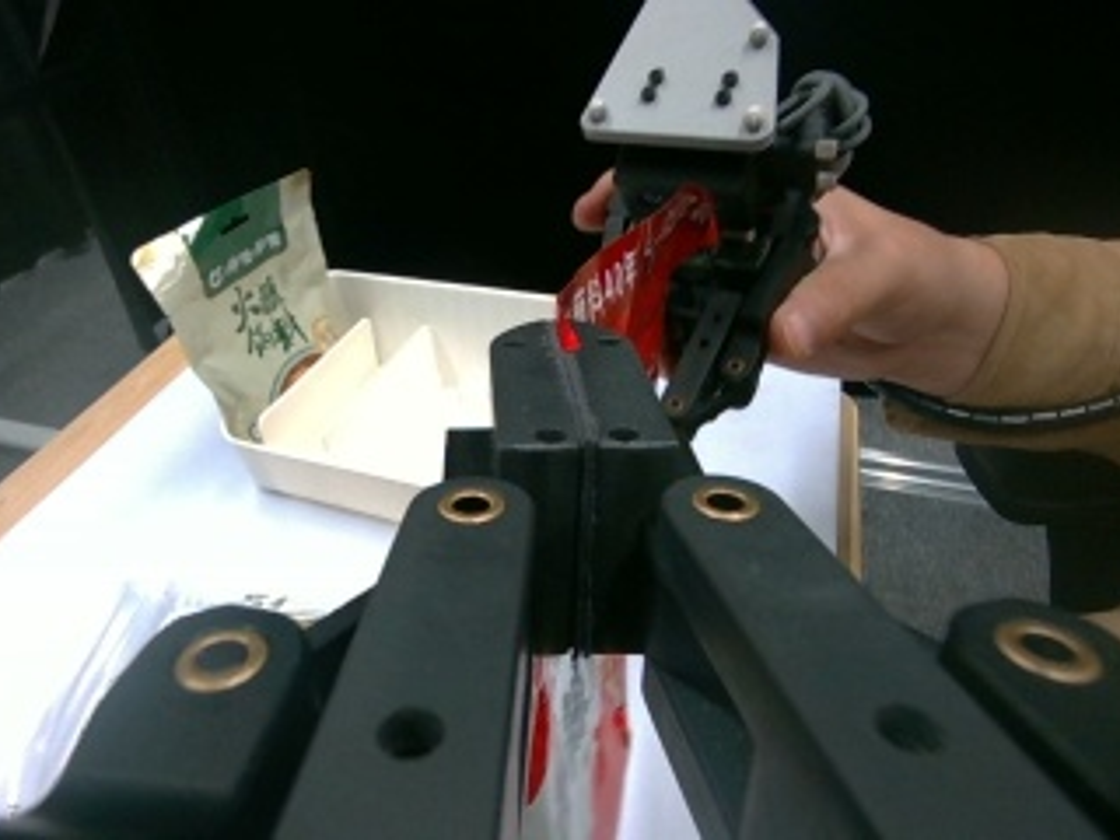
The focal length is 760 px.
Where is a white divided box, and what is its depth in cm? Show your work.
Location: (376, 414)
Opposite edges: (311, 497), (453, 285)
Apparent size = sqrt((453 - 311)^2 + (497 - 285)^2) = 255 px
True size ≈ 16.4 cm
Distance = focal length * true size / apparent size = 760 * 16.4 / 255 = 48.9 cm
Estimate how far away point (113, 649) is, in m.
0.401
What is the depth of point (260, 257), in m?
0.474
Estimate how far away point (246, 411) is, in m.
0.477
